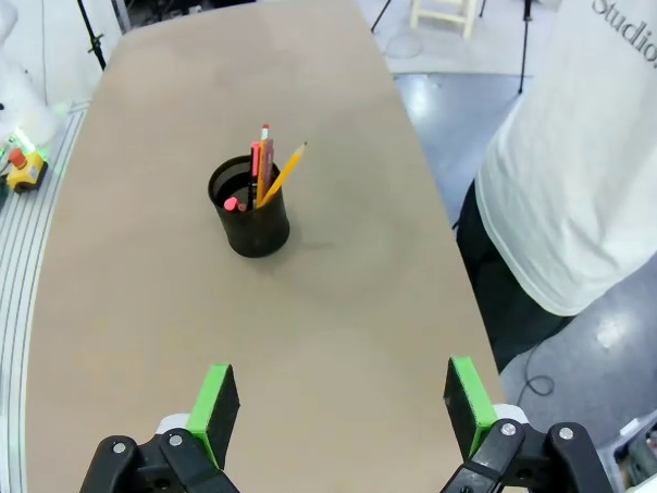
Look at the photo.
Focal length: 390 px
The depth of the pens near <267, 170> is 44 cm.
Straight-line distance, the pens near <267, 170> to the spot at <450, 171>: 152 cm.
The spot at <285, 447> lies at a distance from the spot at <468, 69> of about 246 cm.
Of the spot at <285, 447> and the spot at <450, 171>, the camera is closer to the spot at <285, 447>.
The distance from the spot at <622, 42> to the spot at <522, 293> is 43 cm.
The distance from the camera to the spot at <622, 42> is 30 cm.
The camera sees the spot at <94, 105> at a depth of 67 cm.
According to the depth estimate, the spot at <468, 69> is 222 cm from the camera.
